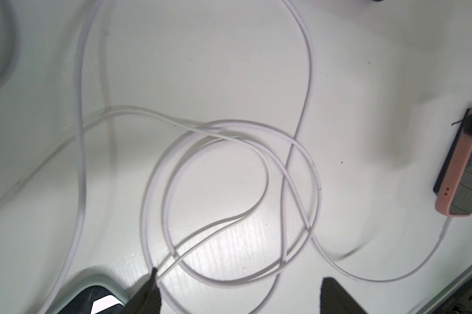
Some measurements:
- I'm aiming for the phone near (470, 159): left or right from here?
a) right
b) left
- a)
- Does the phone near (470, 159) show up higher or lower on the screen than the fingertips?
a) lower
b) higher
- b)
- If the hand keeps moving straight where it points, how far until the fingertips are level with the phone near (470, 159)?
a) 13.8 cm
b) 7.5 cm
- a)
